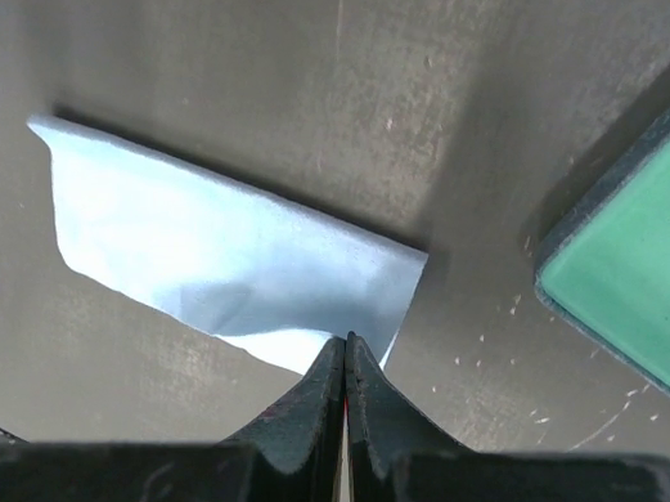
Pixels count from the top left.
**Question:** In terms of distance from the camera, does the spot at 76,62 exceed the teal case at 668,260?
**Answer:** yes

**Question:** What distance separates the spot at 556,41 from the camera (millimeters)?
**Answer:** 117

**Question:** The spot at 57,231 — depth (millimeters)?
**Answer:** 202

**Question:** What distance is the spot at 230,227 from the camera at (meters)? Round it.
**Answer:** 0.17

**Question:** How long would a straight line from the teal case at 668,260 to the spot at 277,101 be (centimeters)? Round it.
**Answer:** 11

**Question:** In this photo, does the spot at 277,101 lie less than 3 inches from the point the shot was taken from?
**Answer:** no

